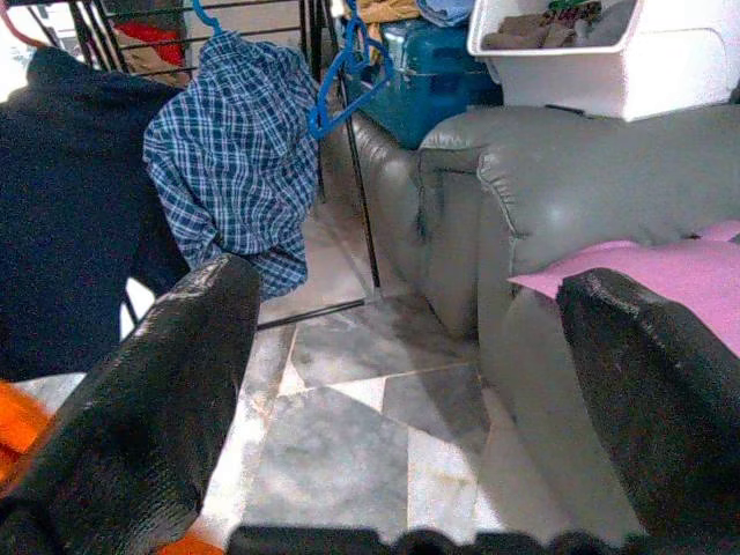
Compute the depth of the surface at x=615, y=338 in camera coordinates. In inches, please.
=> 3 inches.
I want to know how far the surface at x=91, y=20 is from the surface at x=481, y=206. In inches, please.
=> 40 inches.
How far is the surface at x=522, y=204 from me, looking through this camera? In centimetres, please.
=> 67 centimetres.
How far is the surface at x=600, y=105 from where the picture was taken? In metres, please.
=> 0.79 metres.
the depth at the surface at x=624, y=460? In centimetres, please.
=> 8 centimetres.
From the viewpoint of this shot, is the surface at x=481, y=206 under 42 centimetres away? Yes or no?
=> No.
